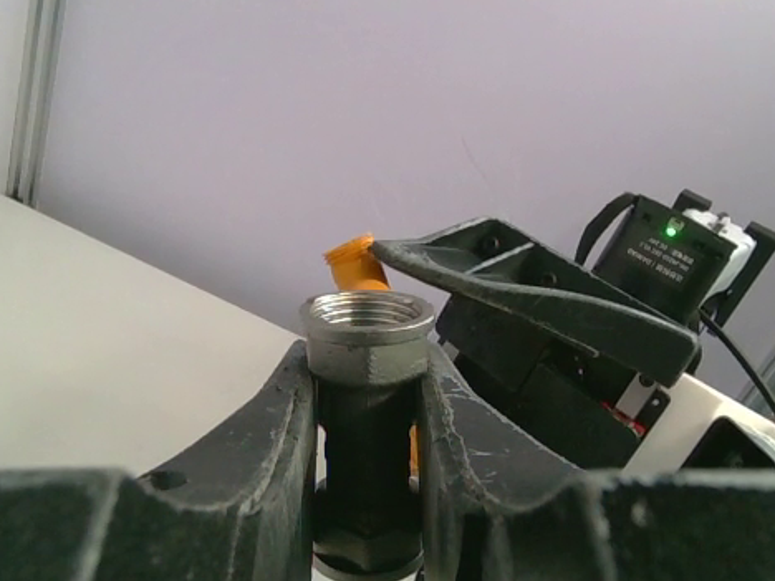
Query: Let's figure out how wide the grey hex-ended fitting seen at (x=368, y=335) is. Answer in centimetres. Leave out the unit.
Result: 2
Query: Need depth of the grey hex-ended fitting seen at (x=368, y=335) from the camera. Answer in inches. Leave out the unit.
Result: 5
